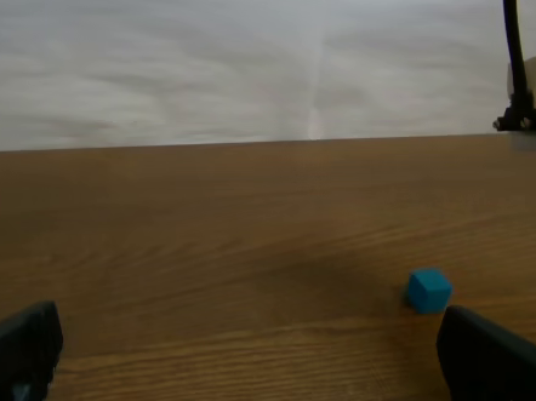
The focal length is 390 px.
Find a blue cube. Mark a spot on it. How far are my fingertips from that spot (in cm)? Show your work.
Where the fingertips would meet: pixel (245, 329), depth ≈ 9.6 cm
Blue cube: pixel (426, 291), depth ≈ 33.4 cm
Ahead = object depth - fingertip depth = 33.4 - 9.6 = 23.8 cm
Right of the fingertips ≈ 15.5 cm
Down from the fingertips ≈ 5.6 cm
Total distance = √(ahead² + right² + down²) = √(23.8² + 15.5² + 5.6²) = 28.9 cm
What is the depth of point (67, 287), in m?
0.352
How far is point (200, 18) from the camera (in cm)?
56.0
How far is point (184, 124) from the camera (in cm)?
63.4
